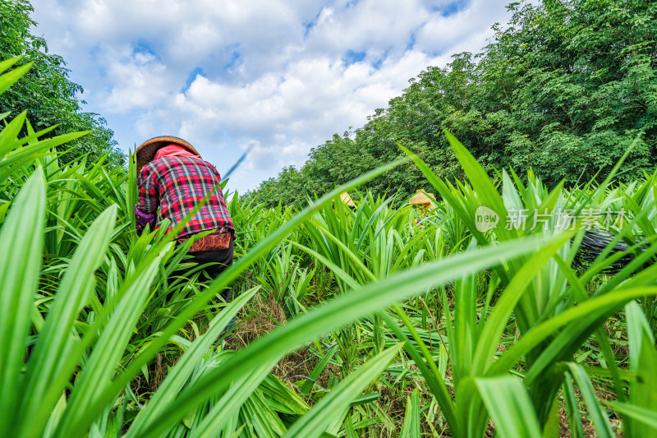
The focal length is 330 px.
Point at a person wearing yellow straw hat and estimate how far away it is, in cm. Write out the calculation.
Position in the image: (181, 196)
Endpoints: (148, 140), (228, 300)
Apparent size = sqrt((228 - 148)**2 + (300 - 140)**2) = 179 px
True size ~ 105.2 cm
Depth = focal length * true size / apparent size = 330 * 105.2 / 179 = 193.9 cm
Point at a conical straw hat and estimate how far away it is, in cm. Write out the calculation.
Position in the image: (153, 147)
Endpoints: (135, 155), (186, 141)
Apparent size = sqrt((186 - 135)**2 + (155 - 141)**2) = 53 px
True size ~ 35.8 cm
Depth = focal length * true size / apparent size = 330 * 35.8 / 53 = 222.9 cm
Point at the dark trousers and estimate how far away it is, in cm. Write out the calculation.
Position in the image: (213, 268)
Endpoints: (184, 260), (232, 264)
Apparent size = sqrt((232 - 184)**2 + (264 - 260)**2) = 48 px
True size ~ 28.6 cm
Depth = focal length * true size / apparent size = 330 * 28.6 / 48 = 196.6 cm
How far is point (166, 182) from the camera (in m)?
1.929
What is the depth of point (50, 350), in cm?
61.8
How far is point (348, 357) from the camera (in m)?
1.345
